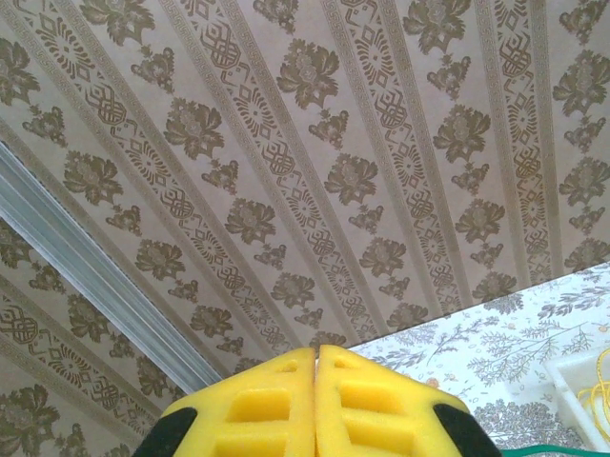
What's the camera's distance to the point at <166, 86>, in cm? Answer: 39.2 centimetres.
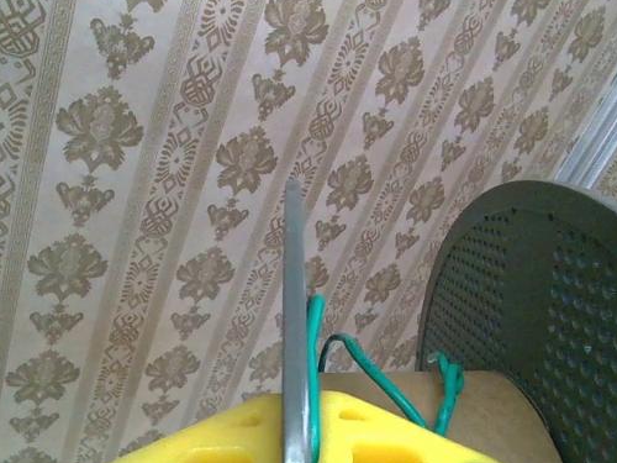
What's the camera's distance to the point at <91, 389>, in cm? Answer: 51.9 centimetres.
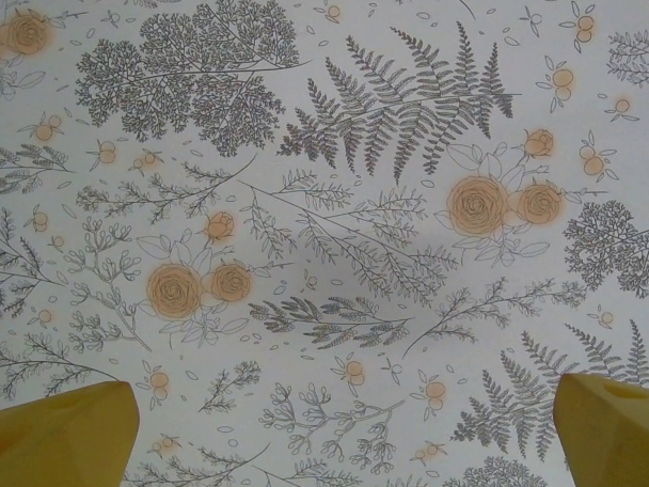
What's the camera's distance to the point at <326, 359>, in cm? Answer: 28.9 centimetres.
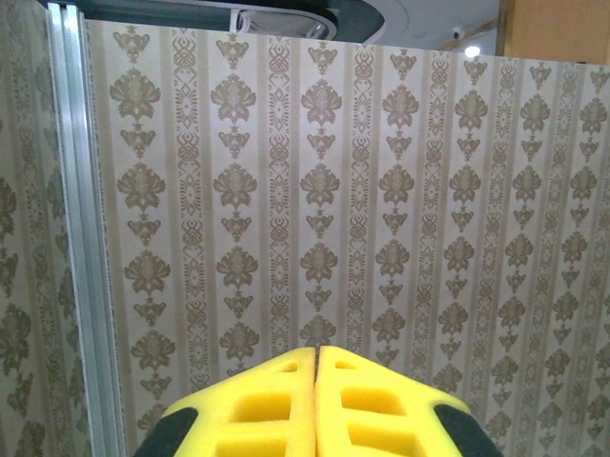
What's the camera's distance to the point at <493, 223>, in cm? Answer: 72.6 centimetres.
